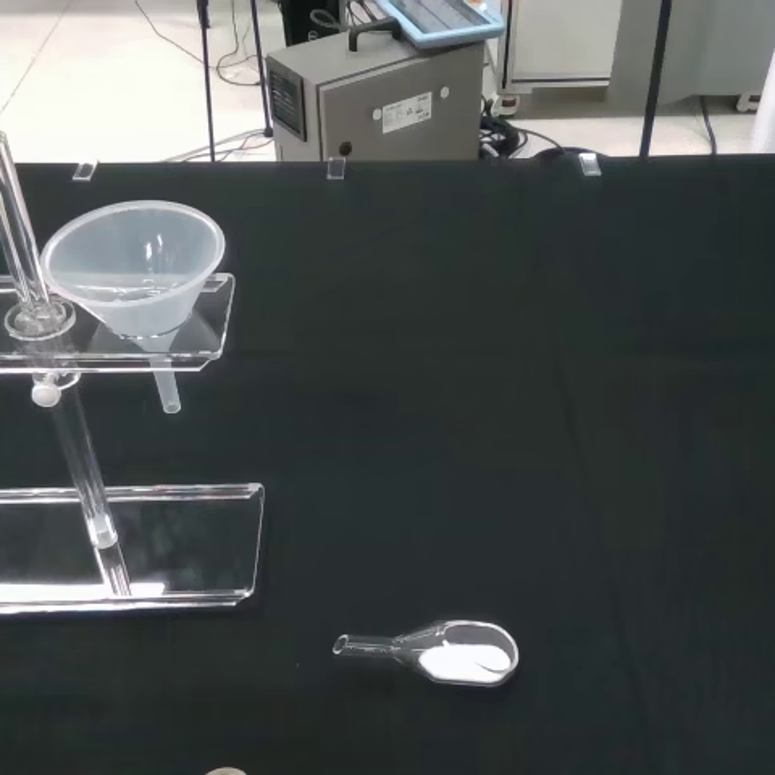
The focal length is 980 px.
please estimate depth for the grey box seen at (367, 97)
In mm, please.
The grey box seen at (367, 97) sits about 1698 mm away.
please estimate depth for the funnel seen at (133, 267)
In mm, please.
The funnel seen at (133, 267) sits about 524 mm away.
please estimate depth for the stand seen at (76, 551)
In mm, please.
The stand seen at (76, 551) sits about 639 mm away.
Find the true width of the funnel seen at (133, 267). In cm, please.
Somewhere near 7.7 cm.
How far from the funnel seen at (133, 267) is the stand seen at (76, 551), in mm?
Straight line: 216 mm.
